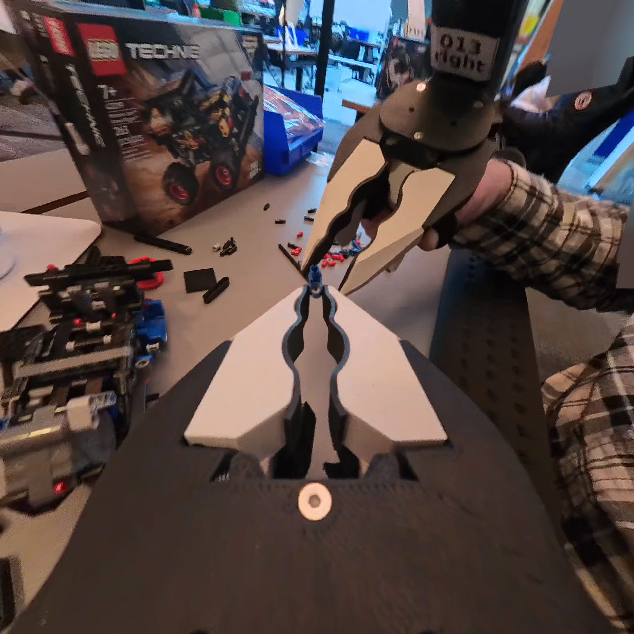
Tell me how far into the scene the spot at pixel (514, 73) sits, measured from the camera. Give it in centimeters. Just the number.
179.6
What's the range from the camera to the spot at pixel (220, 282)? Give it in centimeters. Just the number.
29.2
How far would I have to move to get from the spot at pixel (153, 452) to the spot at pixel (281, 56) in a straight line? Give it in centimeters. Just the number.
334.5
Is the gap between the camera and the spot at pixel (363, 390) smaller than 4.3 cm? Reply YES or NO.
NO
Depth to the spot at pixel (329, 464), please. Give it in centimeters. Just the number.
19.2
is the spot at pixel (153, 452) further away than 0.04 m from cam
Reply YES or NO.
YES
